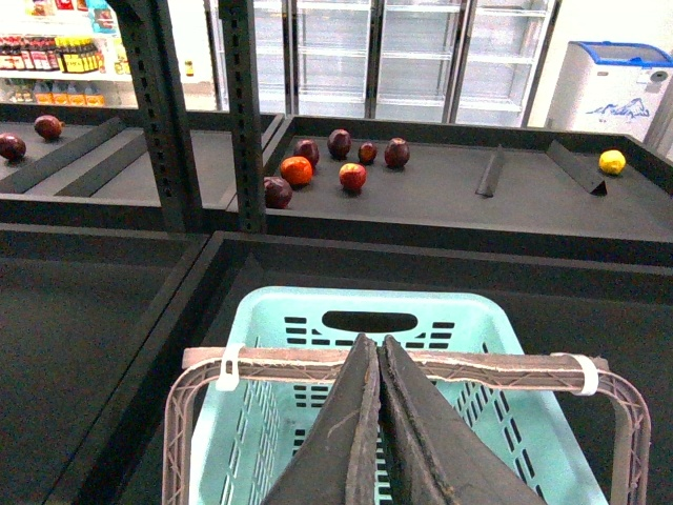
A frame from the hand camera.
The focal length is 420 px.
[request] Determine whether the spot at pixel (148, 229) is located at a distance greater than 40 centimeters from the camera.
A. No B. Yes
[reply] B.
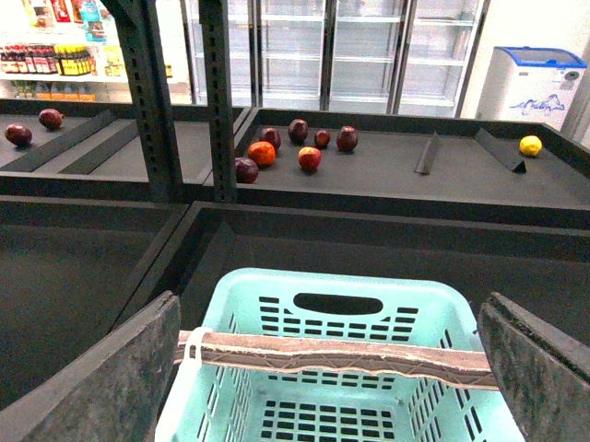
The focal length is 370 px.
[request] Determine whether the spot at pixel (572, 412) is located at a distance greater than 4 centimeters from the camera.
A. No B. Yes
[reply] B.
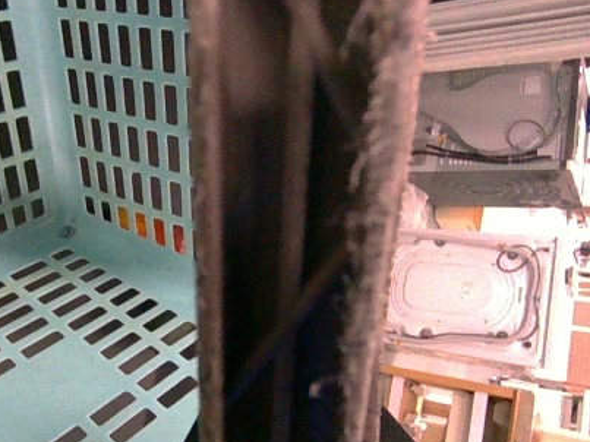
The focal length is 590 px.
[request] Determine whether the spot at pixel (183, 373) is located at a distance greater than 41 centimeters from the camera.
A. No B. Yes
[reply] A.
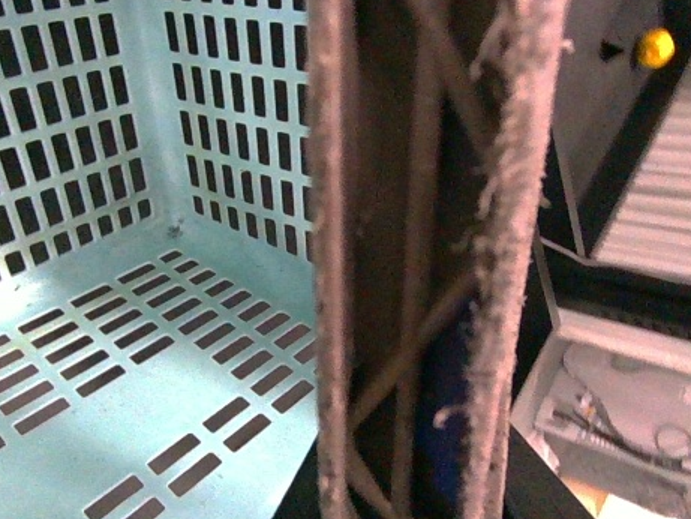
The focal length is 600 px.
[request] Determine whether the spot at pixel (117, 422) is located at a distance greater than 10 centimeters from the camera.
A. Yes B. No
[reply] A.
